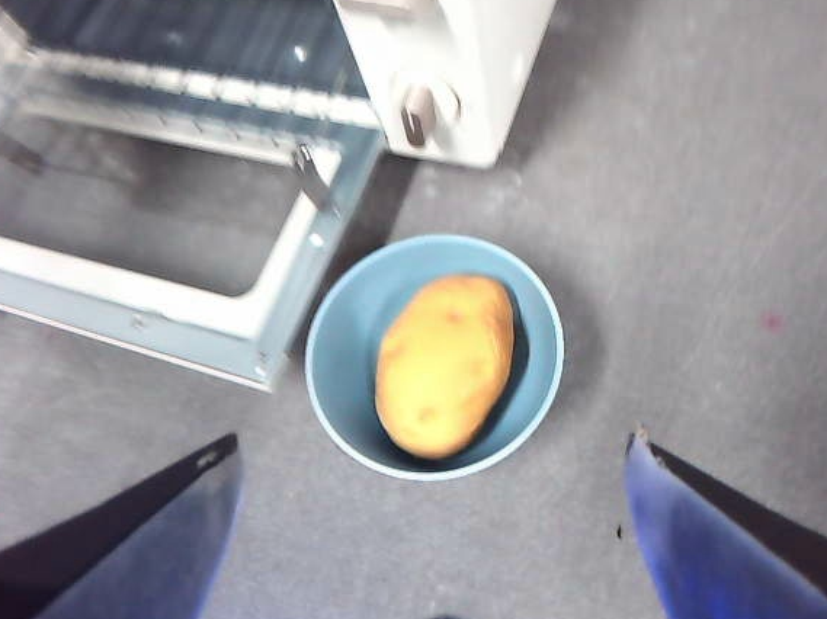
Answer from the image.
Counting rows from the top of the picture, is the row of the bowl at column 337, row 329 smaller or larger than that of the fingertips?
smaller
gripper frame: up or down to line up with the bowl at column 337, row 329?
down
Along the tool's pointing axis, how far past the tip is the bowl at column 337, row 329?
approximately 19.3 cm
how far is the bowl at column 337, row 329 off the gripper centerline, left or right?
left 4.9 cm
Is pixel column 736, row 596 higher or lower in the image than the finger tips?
lower
